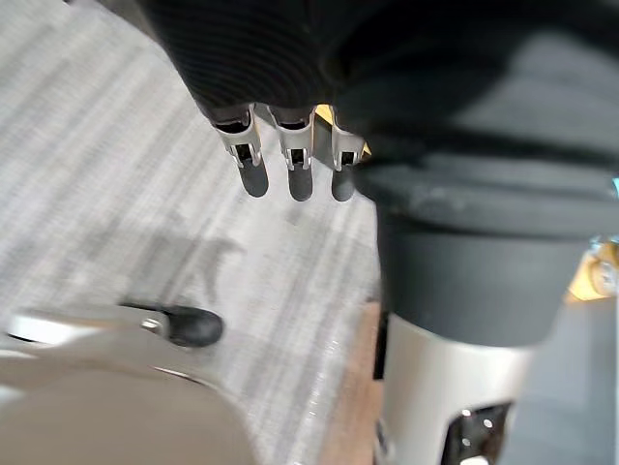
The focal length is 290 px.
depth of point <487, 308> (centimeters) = 4.5
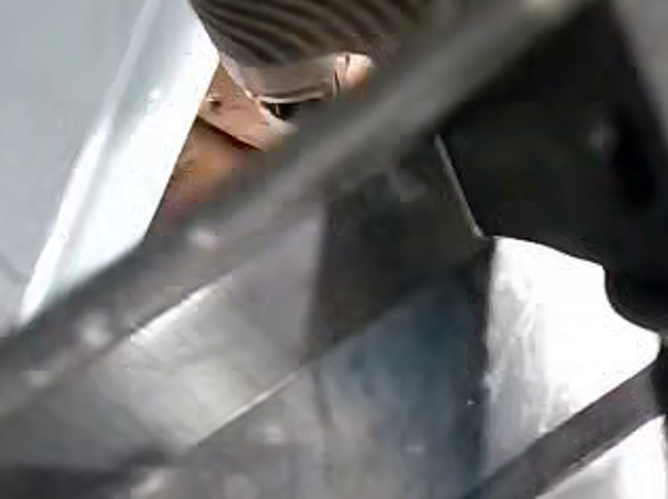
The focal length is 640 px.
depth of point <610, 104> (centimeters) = 5.6
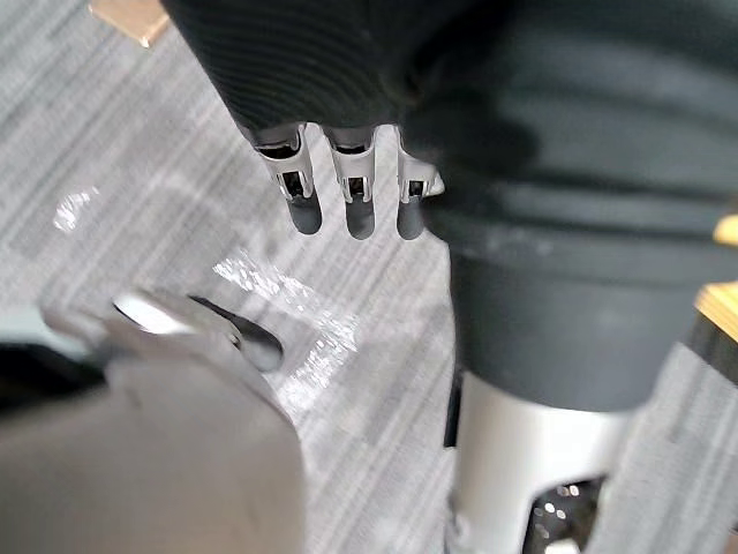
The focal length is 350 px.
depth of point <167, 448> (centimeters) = 13.9
